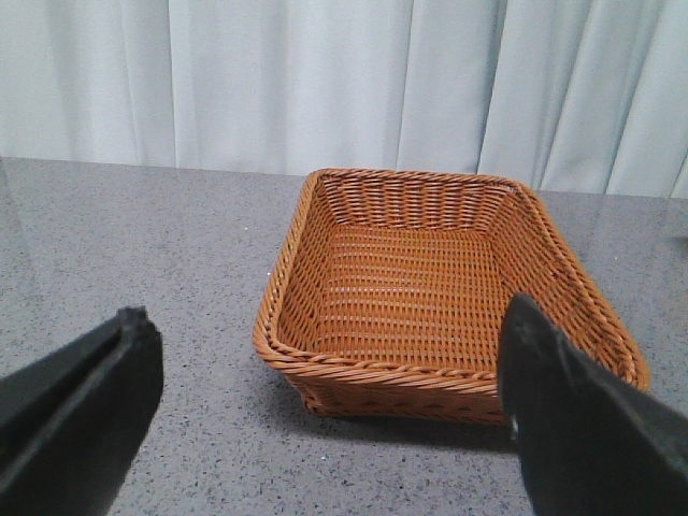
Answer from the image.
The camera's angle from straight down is 61 degrees.
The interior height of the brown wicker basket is 0.057 meters.
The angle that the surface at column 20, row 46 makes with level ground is 89 degrees.
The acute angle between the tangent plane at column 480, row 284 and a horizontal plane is 1 degree.
